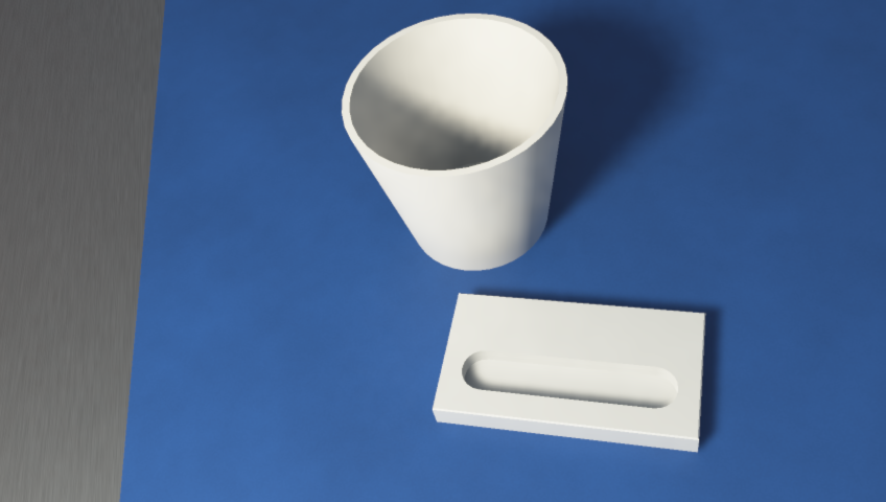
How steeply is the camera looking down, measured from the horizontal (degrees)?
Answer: Roughly 53 deg.
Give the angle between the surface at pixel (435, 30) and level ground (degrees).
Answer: Roughly 80 deg.
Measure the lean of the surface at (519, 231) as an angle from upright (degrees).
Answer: Roughly 10 deg.
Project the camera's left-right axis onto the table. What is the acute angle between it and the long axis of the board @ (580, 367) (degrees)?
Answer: Roughly 12 deg.
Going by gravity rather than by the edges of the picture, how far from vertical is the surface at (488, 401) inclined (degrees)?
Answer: Roughly 90 deg.
